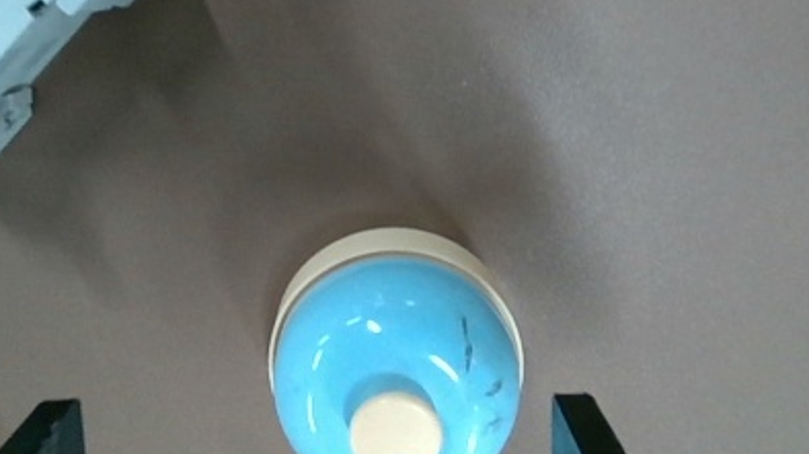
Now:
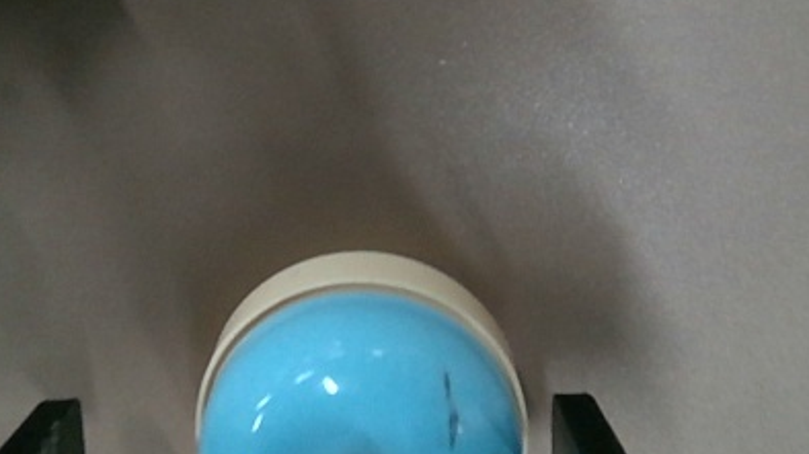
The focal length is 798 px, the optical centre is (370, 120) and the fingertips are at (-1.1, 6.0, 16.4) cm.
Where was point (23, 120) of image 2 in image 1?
[136, 118]
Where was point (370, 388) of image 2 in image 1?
[406, 328]
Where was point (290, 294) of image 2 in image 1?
[343, 259]
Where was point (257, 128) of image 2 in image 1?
[316, 127]
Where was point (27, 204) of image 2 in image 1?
[138, 184]
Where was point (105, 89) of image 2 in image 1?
[199, 94]
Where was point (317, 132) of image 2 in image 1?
[362, 132]
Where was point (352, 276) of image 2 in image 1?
[390, 245]
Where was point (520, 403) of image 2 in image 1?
[517, 340]
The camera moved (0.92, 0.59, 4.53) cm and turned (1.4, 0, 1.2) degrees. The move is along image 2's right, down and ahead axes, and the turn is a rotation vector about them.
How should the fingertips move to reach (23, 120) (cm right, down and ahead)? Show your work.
Same point in image 1: (136, 118)
Lens distortion: small
Corrected for the turn = (136, 118) rotated by (-1.4, 0, -1.2) degrees = (136, 142)
Shift in x = 136 - 23 = 113 px
Pixels from centre = 136 - 370 = -234 px
Depth = (focal length · move right - pixels from centre · move ahead) / shift = (798 · 0.92 - (-234) · 4.53) / 113 = (734.16 - (-1060.02)) / 113 = 1794.18 / 113 = 15.9 cm
Right of the camera = (x - centre x) · depth / focal length = (23 - 370) · 15.9 / 798 = -6.9 cm
Down from the camera = (y - centre y) · depth / focal length = (120 - 120) · 15.9 / 798 = 0.0 cm
From the fingertips = (right, down, depth) - fingertips = (-6.9, 0.0, 15.9) - (-1.1, 6.0, 16.4) = (-5.8, -6.0, -0.5) cm
Between the fingers? no
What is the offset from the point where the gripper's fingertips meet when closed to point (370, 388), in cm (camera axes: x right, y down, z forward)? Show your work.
Same point in image 1: (406, 328)
Lens distortion: small
Corrected for the turn = (406, 328) rotated by (-1.4, 0, -1.2) degrees = (411, 348)
Shift in x = 411 - 370 = 41 px
Pixels from centre = 411 - 370 = 41 px
Depth = (focal length · move right - pixels from centre · move ahead) / shift = (798 · 0.92 - 41 · 4.53) / 41 = (734.16 - 185.73) / 41 = 548.43 / 41 = 13.4 cm
Right of the camera = (x - centre x) · depth / focal length = (370 - 370) · 13.4 / 798 = 0.0 cm
Down from the camera = (y - centre y) · depth / focal length = (388 - 120) · 13.4 / 798 = 4.5 cm
From the fingertips = (right, down, depth) - fingertips = (0.0, 4.5, 13.4) - (-1.1, 6.0, 16.4) = (1.1, -1.5, -3.0) cm
Between the fingers? maybe
